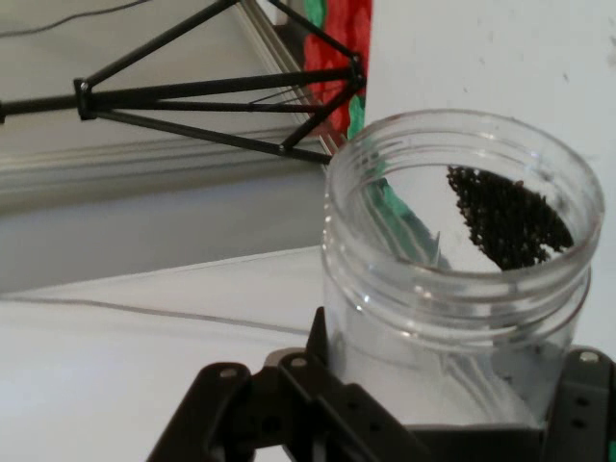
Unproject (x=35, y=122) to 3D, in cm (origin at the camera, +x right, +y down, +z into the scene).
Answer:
(-59.3, -23.5, 127.8)

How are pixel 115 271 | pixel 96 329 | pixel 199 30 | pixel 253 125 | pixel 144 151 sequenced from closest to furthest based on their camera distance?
pixel 96 329, pixel 115 271, pixel 144 151, pixel 253 125, pixel 199 30

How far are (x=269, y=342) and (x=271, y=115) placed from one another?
0.606 m

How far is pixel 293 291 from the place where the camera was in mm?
908

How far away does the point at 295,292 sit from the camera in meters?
0.907

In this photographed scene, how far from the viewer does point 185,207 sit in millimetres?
1069

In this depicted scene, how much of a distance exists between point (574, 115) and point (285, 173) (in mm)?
770

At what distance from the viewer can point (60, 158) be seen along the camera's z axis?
41.84 inches

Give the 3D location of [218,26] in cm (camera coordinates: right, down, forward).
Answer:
(-28.1, -64.5, 184.6)

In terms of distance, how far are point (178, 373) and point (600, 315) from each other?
0.532m

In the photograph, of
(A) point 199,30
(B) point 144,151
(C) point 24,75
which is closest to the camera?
(B) point 144,151

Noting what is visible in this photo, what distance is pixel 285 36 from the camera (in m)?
1.611

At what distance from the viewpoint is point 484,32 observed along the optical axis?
53.1 cm

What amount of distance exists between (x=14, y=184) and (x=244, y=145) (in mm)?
483

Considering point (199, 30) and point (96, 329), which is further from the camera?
point (199, 30)

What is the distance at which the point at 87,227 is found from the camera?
1015 millimetres

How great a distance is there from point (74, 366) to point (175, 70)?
102.5cm

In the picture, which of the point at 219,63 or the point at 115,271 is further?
the point at 219,63

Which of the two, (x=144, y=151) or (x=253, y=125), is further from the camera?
(x=253, y=125)

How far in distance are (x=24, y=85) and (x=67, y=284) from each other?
81.9 cm

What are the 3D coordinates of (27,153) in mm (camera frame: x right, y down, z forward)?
(-510, -140, 1068)

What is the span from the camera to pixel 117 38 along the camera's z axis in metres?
1.722

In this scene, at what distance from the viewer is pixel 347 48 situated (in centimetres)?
95.1
